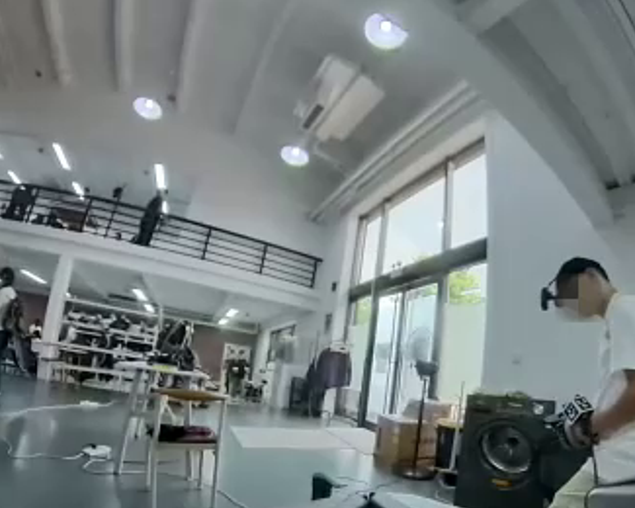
The 3D distance between the spot at pixel 348,184 and the spot at pixel 534,489 comes to 521 centimeters.
The z-distance from the camera to the spot at pixel 264,266 is 601 centimeters.
For the spot at pixel 303,399 versus the spot at pixel 534,489, the deeper object is the spot at pixel 303,399.
The camera sees the spot at pixel 380,296 at a depth of 465 centimeters.
